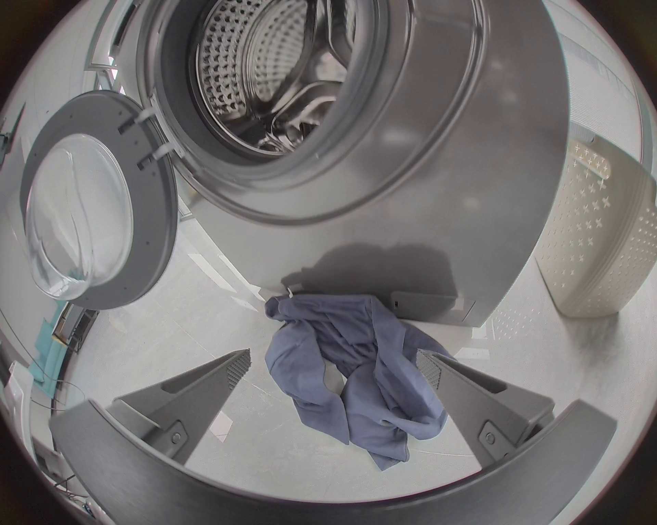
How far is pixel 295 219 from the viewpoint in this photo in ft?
0.79

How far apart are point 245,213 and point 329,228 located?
0.501 ft

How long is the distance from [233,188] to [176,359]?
1.835 ft

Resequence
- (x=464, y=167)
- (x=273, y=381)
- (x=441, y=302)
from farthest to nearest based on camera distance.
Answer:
(x=273, y=381) > (x=441, y=302) > (x=464, y=167)

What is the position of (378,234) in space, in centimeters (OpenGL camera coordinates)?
(5.6, 3.2, -19.8)

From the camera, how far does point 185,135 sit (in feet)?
0.61

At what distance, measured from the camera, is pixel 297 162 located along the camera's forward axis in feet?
0.56

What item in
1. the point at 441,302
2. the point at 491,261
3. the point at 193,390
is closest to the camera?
the point at 193,390

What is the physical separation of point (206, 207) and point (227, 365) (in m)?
0.34

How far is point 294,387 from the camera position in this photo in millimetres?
250

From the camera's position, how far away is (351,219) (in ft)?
0.65

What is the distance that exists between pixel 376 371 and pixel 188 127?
47.9 centimetres

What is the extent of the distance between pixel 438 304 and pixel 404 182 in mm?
198

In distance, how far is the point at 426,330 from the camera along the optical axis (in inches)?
12.10

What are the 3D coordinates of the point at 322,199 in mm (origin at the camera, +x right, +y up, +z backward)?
(-8, 73, -202)

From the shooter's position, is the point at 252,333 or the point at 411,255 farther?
the point at 252,333

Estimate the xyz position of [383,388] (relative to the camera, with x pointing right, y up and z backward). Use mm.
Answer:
(83, -197, -235)

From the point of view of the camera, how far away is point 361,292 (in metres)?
0.30

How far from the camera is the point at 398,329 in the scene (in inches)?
9.68

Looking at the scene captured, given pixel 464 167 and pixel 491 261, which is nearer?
pixel 464 167

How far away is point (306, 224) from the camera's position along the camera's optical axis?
9.19 inches

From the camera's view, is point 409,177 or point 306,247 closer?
point 409,177

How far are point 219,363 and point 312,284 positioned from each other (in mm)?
278
